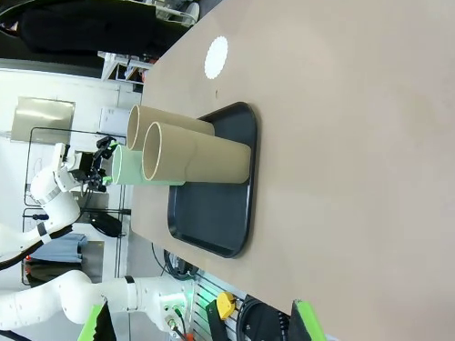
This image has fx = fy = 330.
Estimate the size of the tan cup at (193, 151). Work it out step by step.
Real size ≈ 16.8 cm
Edge pixels: (143, 150), (250, 154)
Size in the image = √((250 − 143)² + (154 − 150)²) = 107 px
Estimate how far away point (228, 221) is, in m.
0.567
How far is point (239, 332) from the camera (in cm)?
73.9
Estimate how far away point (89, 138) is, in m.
4.117
